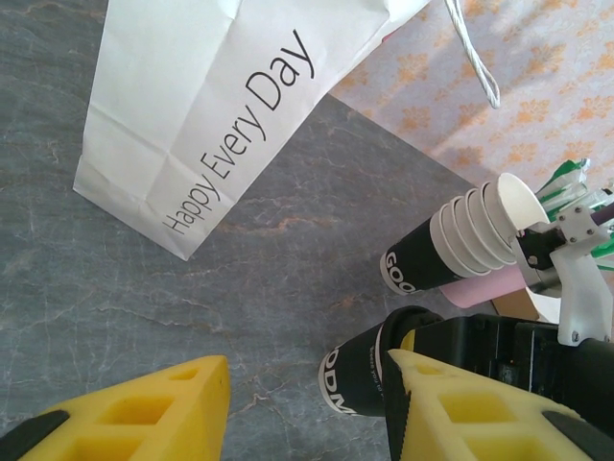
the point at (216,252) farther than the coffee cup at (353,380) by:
4.8 cm.
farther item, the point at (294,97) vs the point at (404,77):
The point at (404,77).
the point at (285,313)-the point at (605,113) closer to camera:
The point at (285,313).
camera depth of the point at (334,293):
42.2 cm.
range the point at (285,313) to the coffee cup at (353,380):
9.5 cm.
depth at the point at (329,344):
38.8 cm.
